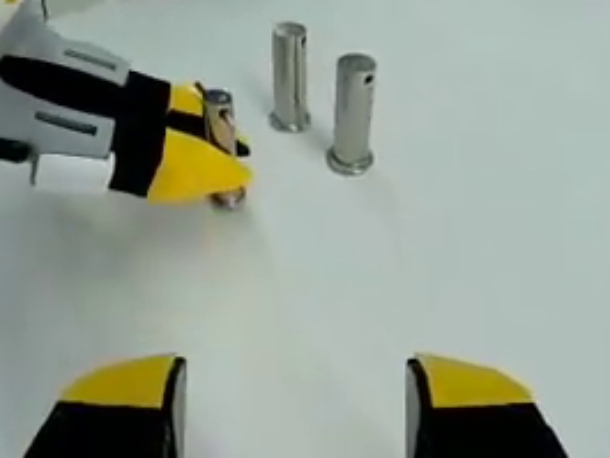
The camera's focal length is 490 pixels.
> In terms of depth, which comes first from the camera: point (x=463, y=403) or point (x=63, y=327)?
Point (x=463, y=403).
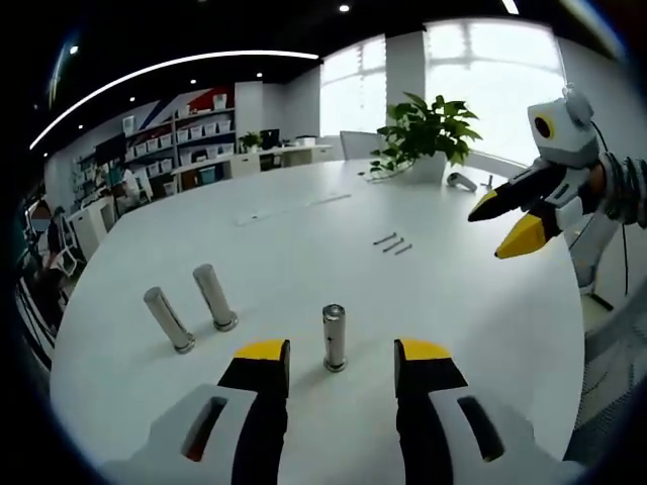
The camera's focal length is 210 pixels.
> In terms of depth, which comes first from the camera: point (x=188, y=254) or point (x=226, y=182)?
Point (x=188, y=254).
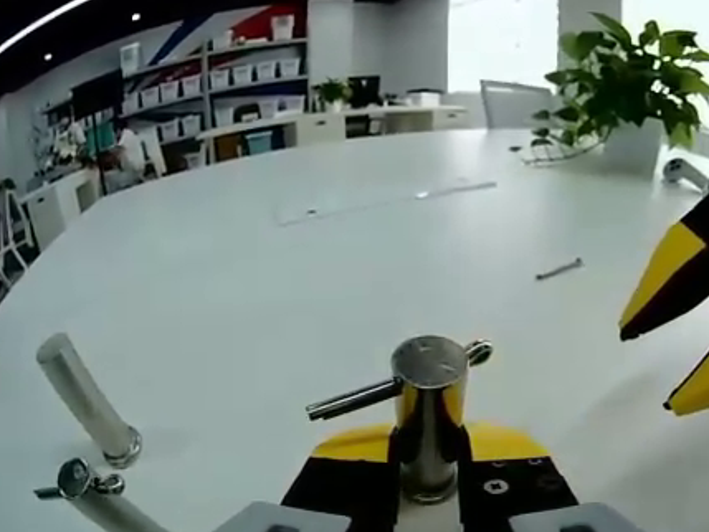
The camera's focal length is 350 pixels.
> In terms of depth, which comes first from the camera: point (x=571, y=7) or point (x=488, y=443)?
Point (x=488, y=443).
